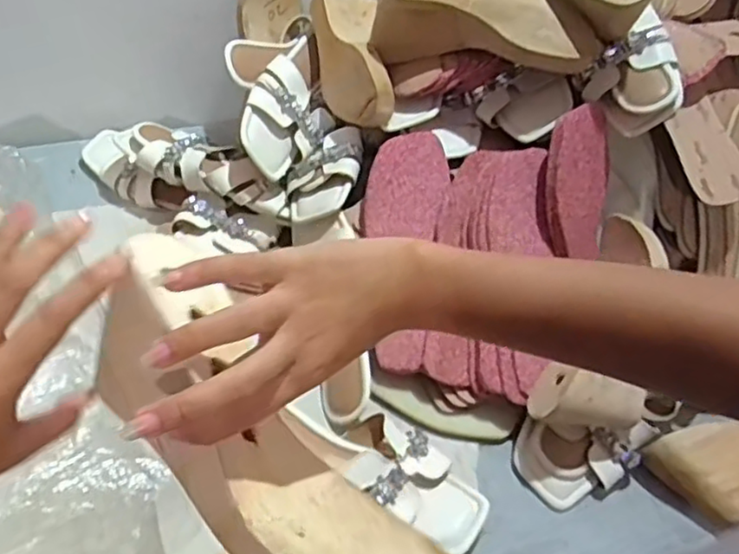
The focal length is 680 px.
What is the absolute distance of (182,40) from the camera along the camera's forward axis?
0.864 meters

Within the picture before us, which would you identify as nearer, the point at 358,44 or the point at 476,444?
the point at 476,444

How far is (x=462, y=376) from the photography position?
651mm

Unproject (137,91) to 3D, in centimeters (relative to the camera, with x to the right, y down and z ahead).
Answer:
(-30.7, -24.5, 87.5)

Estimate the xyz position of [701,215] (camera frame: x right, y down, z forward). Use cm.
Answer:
(33.1, -6.3, 68.6)

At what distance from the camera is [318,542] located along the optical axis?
320mm

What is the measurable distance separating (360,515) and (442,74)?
47.8 cm

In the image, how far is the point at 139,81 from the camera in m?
0.871

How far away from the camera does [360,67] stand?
0.698m

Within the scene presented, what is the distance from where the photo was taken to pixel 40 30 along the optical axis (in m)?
0.792

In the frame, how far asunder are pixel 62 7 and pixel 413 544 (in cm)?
75.3

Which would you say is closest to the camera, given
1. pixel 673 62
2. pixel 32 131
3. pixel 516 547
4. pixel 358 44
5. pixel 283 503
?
pixel 283 503

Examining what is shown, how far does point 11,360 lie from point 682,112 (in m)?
0.638

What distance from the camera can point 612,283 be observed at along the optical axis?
32.7 cm

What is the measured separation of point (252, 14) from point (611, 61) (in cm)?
39.8

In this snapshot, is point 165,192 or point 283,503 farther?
point 165,192

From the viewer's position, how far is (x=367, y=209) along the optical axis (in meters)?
0.702

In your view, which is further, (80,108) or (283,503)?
(80,108)

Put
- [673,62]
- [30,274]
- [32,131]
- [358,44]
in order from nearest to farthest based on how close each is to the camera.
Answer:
[30,274]
[673,62]
[358,44]
[32,131]

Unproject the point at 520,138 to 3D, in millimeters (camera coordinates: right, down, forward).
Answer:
(156, -143, 701)

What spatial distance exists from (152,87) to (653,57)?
1.993 feet

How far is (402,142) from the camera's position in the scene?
2.273 feet

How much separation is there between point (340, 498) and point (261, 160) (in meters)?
0.446
